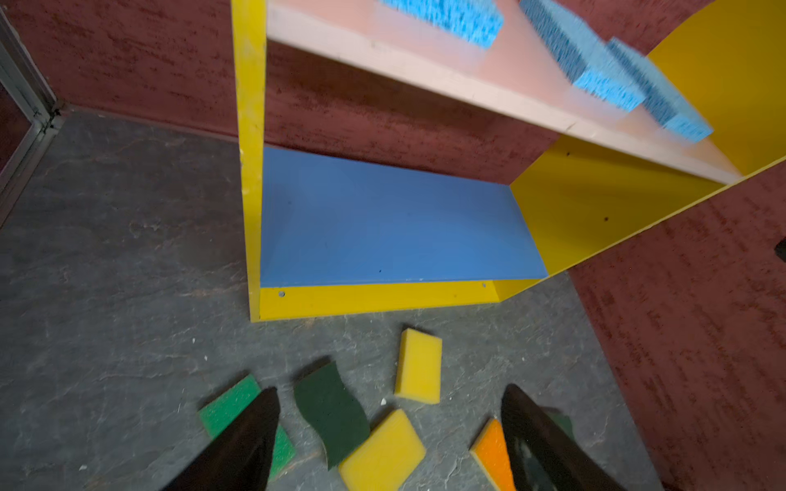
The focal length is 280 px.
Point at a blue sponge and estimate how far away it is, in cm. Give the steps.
Location: (672, 111)
Edges: (610, 41), (699, 140)
Span in the image = √((699 − 610)² + (140 − 41)²) = 133 px
Actual span ≈ 13.6 cm
Distance from the camera = focal length × actual span ÷ span in the image = 280 × 13.6 ÷ 133 = 28.6 cm
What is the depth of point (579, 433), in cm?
55.3
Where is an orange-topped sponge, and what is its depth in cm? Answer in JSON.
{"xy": [489, 451], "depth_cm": 44.8}
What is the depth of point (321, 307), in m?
0.461
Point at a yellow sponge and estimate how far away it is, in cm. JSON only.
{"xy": [418, 359], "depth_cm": 46.4}
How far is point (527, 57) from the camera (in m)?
0.202
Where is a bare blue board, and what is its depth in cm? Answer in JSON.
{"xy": [361, 224], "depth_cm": 40.5}
